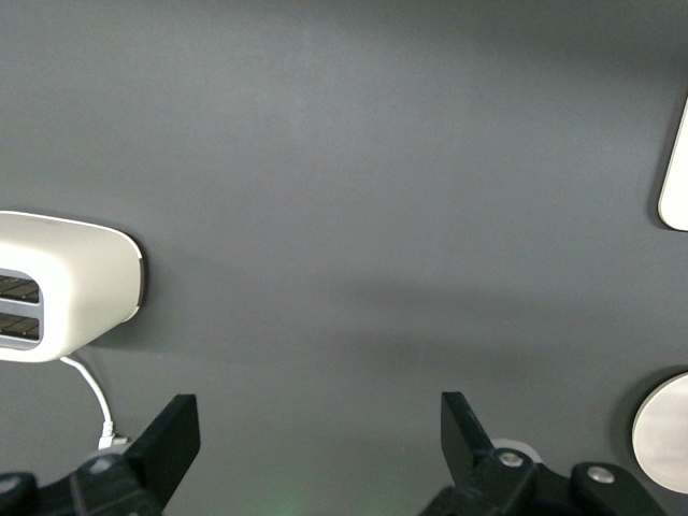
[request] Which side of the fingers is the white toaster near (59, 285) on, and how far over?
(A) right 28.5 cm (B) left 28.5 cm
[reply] (B) left 28.5 cm
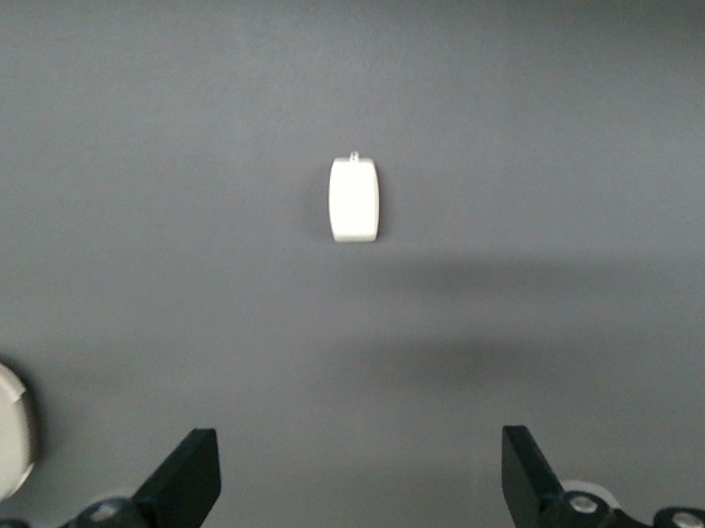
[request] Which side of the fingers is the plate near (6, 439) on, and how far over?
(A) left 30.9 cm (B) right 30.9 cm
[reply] (A) left 30.9 cm
